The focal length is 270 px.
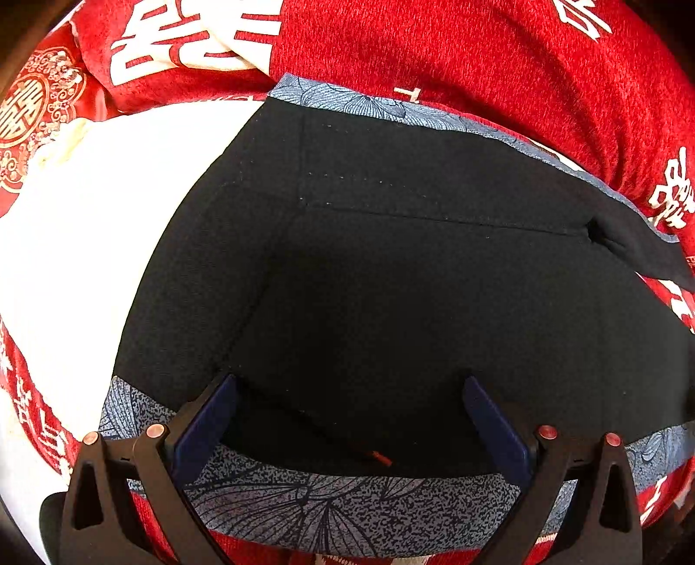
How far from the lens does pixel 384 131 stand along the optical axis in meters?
0.200

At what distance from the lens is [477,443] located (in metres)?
0.094

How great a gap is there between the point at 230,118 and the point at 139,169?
0.108 m

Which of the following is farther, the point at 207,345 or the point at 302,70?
the point at 302,70

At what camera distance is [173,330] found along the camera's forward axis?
0.338 feet

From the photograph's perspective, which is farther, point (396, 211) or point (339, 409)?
point (396, 211)

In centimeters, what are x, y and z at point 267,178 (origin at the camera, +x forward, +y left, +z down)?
(15.2, 5.1, -7.4)

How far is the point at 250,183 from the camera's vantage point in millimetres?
148

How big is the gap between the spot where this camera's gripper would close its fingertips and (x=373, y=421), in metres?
0.037

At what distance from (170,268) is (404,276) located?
118mm

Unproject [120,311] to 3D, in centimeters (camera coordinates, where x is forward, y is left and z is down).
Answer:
(12.0, 14.0, 0.9)

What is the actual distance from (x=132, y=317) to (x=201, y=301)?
0.043 meters

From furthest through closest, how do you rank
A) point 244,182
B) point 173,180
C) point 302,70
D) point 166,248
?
point 302,70, point 173,180, point 244,182, point 166,248

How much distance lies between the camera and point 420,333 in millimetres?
115

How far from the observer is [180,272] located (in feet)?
0.376

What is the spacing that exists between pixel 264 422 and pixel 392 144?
0.207 meters

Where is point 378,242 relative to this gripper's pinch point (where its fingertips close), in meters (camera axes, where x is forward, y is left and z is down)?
(0.004, -0.015, -0.062)

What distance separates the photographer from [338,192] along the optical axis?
0.494 feet

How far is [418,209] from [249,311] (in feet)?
0.356

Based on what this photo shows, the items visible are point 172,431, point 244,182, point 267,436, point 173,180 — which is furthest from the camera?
point 173,180

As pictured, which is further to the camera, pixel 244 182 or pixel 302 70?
pixel 302 70

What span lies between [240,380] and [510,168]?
25.4 cm

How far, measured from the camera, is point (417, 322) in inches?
4.62

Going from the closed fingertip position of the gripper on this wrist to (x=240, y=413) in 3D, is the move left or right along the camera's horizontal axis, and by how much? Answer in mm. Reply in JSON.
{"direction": "left", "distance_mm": 44}

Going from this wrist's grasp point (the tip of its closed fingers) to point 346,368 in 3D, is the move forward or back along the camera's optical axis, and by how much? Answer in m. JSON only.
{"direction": "back", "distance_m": 0.024}

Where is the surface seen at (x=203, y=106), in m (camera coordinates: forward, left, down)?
(0.230, 0.177, -0.231)

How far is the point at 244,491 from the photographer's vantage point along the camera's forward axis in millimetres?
76
